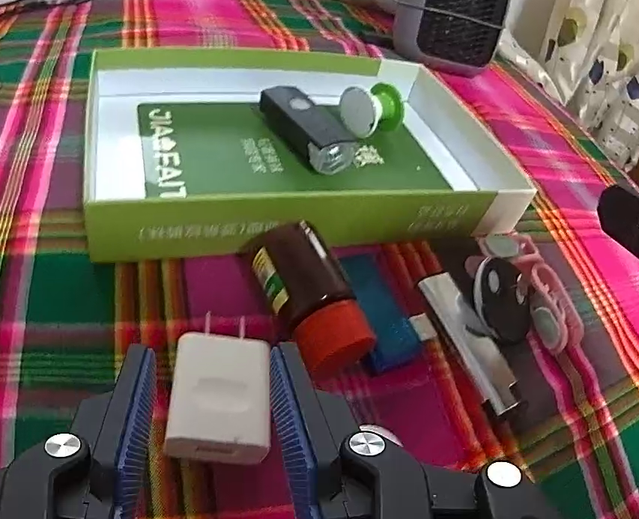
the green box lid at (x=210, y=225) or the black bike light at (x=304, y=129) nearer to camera green box lid
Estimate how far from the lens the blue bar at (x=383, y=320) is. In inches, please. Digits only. 7.3
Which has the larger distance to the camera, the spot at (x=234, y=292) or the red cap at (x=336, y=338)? spot at (x=234, y=292)
